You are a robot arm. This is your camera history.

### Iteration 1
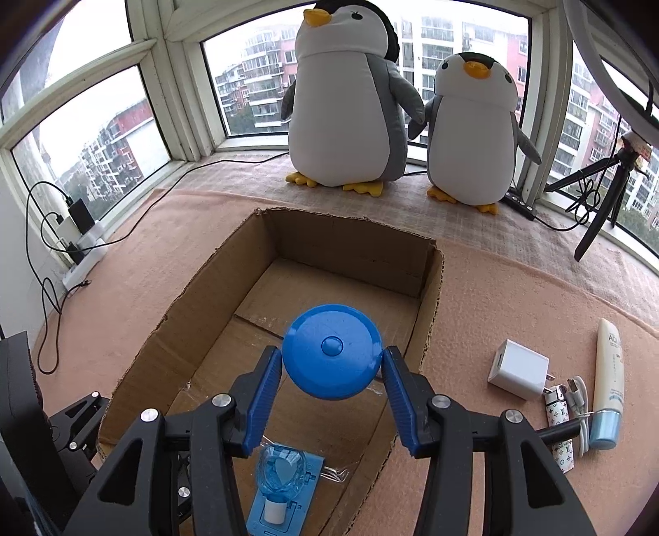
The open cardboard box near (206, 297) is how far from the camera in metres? 0.192
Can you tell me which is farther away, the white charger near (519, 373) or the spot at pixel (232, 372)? spot at pixel (232, 372)
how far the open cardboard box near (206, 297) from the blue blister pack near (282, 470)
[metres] 0.144
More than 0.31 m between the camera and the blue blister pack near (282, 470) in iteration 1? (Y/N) N

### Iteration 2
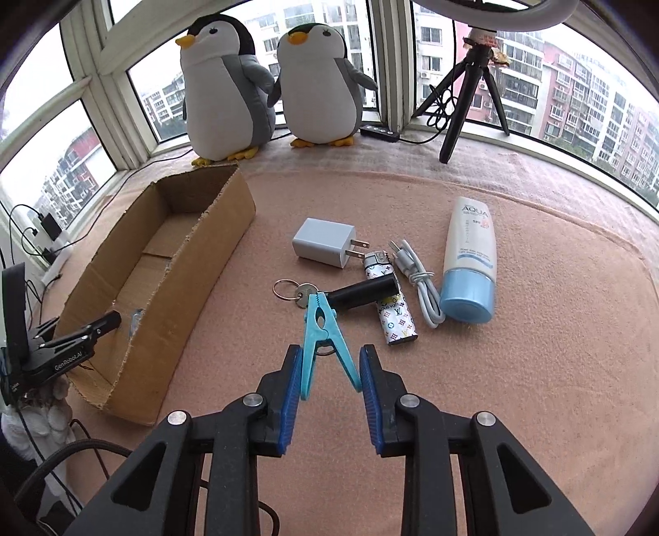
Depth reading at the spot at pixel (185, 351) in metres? 0.193
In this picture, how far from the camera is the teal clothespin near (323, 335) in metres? 0.119
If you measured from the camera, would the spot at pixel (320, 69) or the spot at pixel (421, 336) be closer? spot at pixel (421, 336)

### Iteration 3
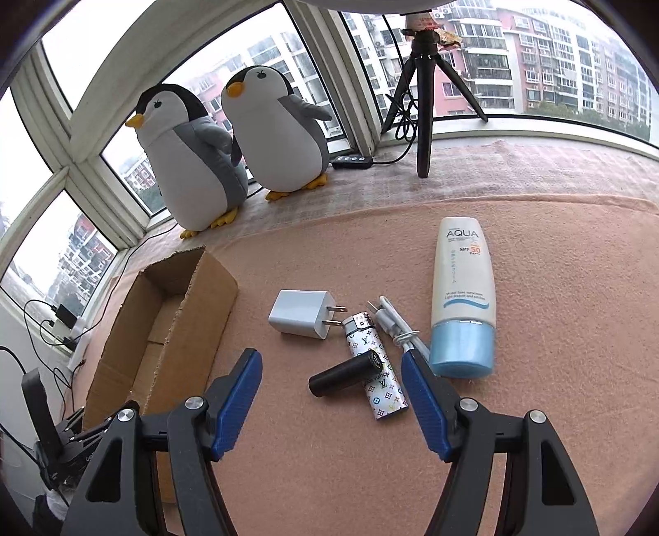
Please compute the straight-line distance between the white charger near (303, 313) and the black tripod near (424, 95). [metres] 0.282
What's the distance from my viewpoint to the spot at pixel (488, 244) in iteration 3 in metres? 0.197

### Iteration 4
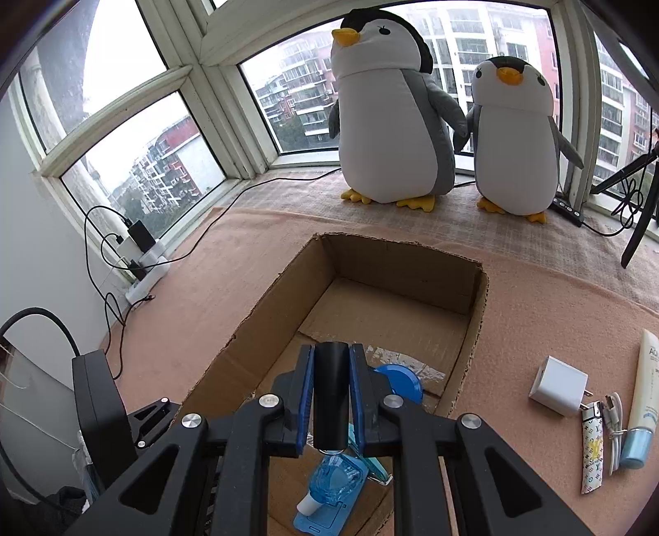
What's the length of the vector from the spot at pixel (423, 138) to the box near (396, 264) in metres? 0.180

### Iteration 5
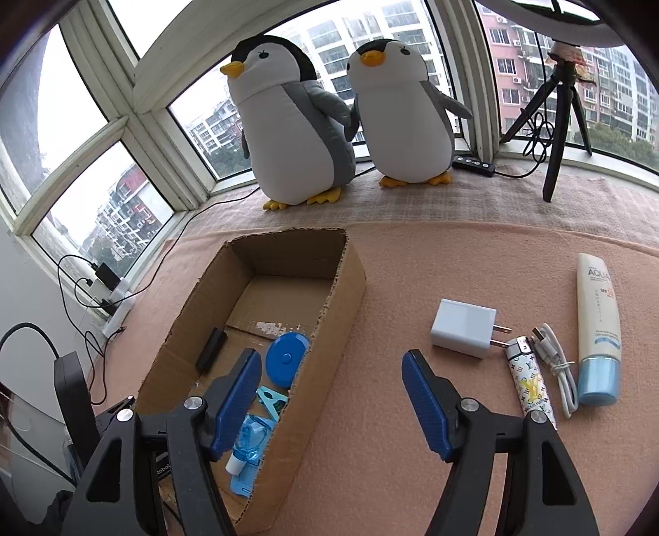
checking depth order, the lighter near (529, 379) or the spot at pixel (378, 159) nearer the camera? lighter near (529, 379)
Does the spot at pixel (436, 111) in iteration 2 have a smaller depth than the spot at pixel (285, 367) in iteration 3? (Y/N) N
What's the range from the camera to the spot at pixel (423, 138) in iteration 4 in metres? 0.266

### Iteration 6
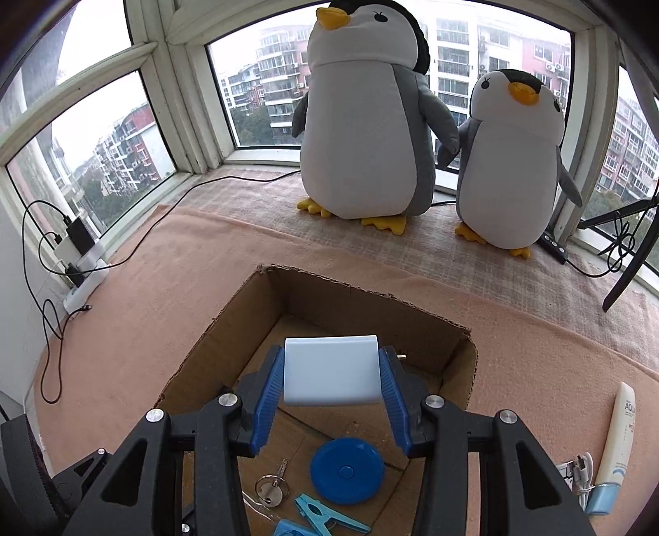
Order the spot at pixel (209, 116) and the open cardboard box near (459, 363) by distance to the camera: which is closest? open cardboard box near (459, 363)
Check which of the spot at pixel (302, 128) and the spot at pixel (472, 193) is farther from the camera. spot at pixel (302, 128)
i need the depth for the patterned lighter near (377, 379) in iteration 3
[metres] 0.158
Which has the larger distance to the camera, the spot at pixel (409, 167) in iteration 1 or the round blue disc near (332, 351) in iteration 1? spot at pixel (409, 167) in iteration 1
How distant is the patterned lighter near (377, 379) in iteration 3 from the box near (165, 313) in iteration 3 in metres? 0.305
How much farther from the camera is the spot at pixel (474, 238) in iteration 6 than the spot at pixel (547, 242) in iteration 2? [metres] 0.064
